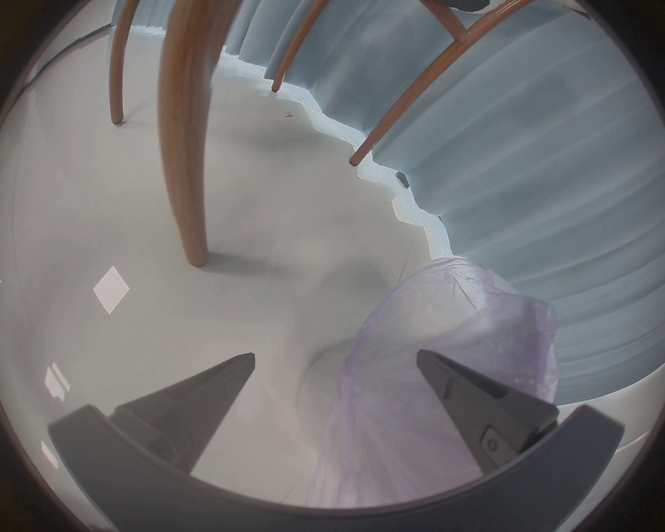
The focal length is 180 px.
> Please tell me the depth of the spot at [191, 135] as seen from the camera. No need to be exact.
7 centimetres
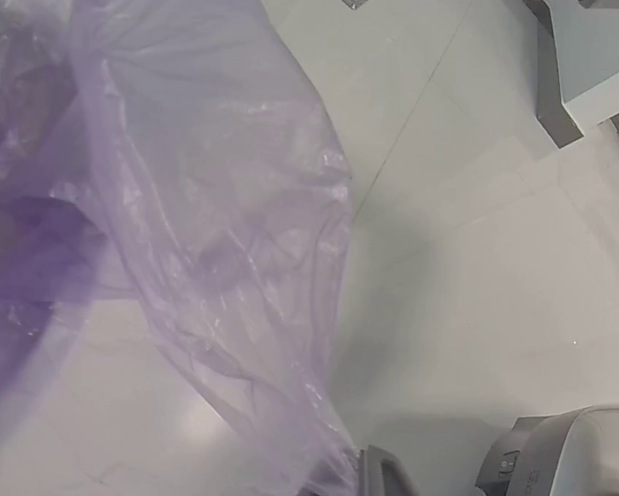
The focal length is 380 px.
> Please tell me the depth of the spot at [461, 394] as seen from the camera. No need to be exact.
51 centimetres
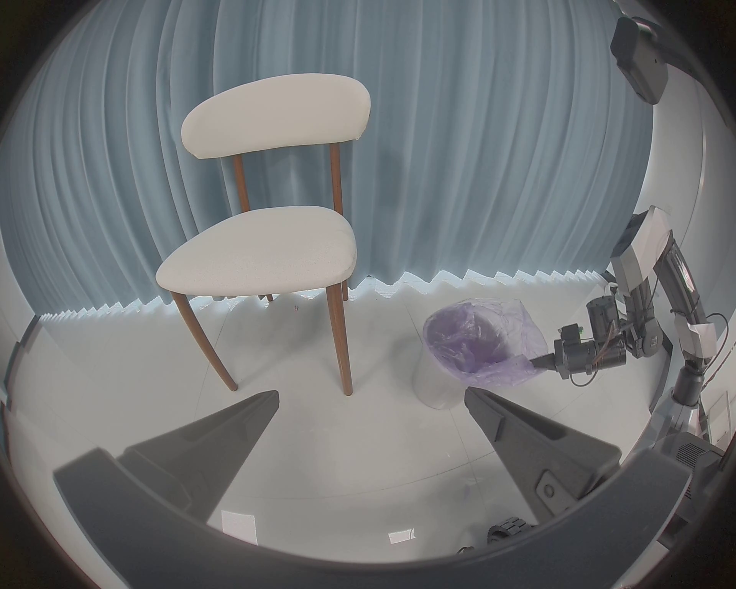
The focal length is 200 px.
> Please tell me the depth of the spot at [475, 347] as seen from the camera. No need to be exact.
53 centimetres
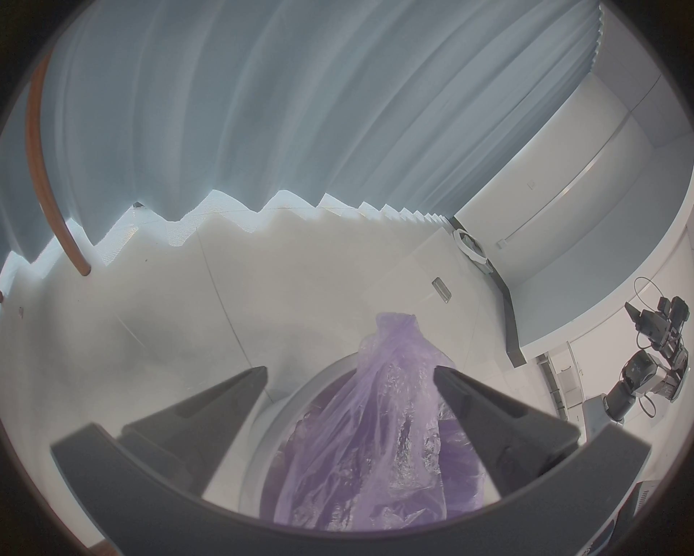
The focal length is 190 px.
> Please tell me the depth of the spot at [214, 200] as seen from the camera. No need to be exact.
40 centimetres
